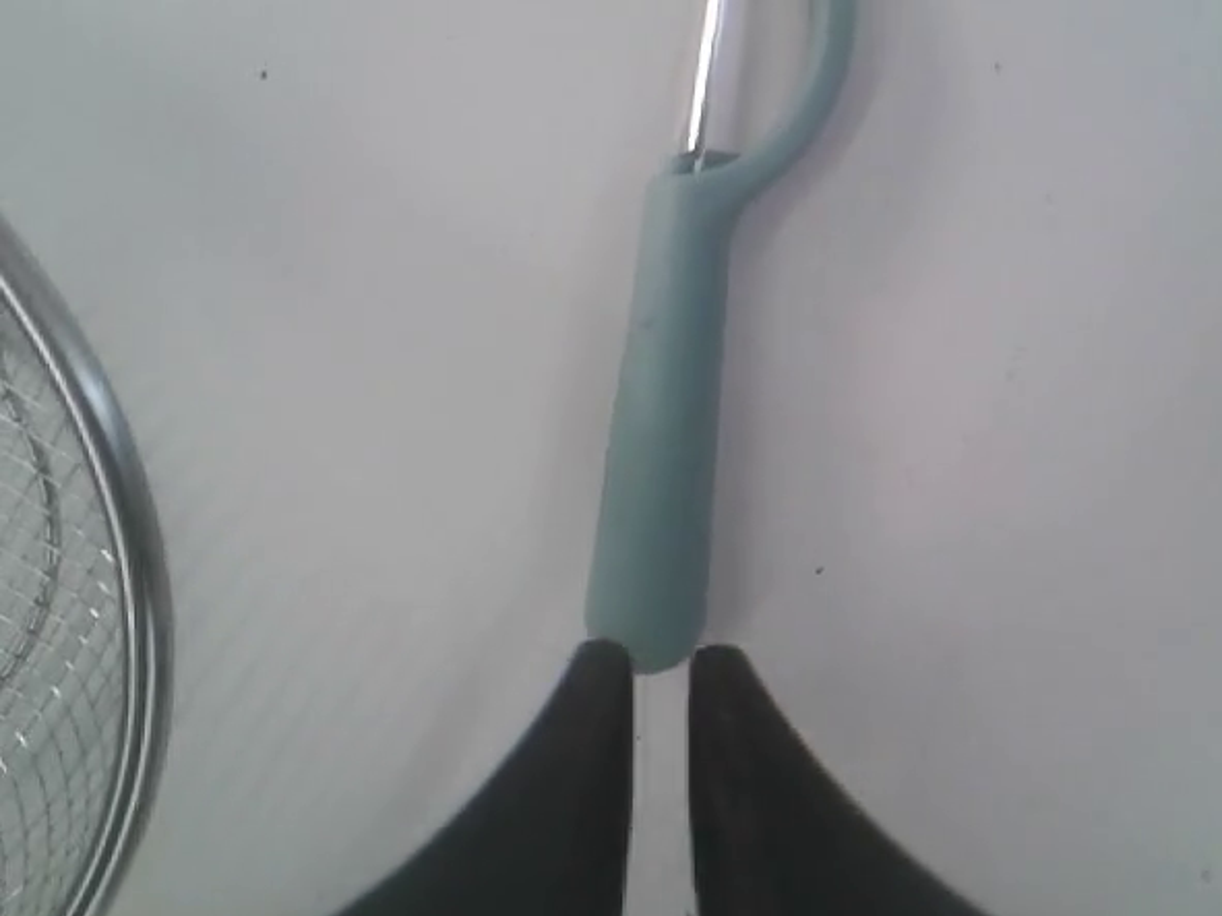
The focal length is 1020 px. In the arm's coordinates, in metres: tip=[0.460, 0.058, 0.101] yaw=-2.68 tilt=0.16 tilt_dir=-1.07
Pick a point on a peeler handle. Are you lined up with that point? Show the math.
Peeler handle: at (664, 458)
Spot straight below the gripper: (654, 538)
Gap right in the picture: about 0.002 m
Gap up in the picture: about 0.016 m
Picture right, in the arm's axes = (cos(yaw), sin(yaw)) = (cos(-2.68), sin(-2.68)) = (-0.895, -0.445)
Picture up, in the arm's axes = (-sin(yaw), cos(yaw)) = (0.445, -0.895)
Move = gap right * picture right + gap up * picture up = 0.002 * (-0.895, -0.445) + 0.016 * (0.445, -0.895) = (0.005, -0.015) m
Goal = tip + move = (0.460, 0.058) + (0.005, -0.015) = (0.465, 0.043) m
Length of the move = sqrt(0.005^2 + (-0.015)^2) = 0.016 m
Lined up (within 0.02 m)? 0.016 < 0.02, so yes
